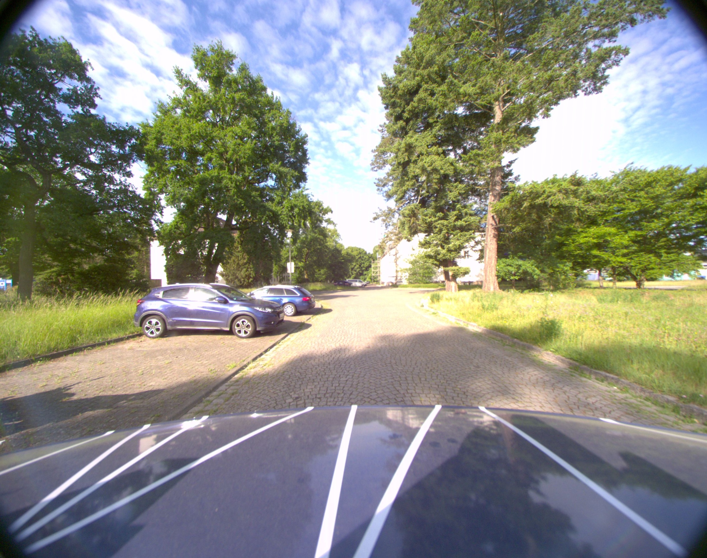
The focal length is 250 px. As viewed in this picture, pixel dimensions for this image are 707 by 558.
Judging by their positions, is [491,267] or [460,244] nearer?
[460,244]

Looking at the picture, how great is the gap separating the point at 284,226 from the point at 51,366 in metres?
26.1

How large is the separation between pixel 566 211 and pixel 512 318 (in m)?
10.0

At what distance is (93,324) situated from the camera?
7034mm

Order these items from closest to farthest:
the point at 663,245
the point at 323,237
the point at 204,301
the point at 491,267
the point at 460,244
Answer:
the point at 204,301, the point at 460,244, the point at 491,267, the point at 663,245, the point at 323,237

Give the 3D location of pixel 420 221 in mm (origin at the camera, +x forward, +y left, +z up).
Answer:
(19999, -5253, 4814)

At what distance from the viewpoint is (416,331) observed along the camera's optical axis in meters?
8.04

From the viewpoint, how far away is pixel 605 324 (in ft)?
22.5

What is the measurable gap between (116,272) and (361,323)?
27724 millimetres

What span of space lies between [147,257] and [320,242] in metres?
39.1

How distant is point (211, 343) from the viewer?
7.13 m

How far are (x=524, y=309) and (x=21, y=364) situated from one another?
13858 mm

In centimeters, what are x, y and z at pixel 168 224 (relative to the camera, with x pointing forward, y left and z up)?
(2811, 2110, 647)

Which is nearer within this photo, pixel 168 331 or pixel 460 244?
pixel 168 331

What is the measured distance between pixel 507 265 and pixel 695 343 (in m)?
13.9

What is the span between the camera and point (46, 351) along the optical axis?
5.54m

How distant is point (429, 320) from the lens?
34.5 feet

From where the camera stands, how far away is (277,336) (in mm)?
8091

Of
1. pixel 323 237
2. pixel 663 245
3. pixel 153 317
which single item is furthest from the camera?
pixel 323 237

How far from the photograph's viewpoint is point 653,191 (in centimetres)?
1900

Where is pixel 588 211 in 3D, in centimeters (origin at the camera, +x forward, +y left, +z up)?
(1403, -1319, 395)

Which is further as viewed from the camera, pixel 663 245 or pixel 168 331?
pixel 663 245

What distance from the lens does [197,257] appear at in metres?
23.4
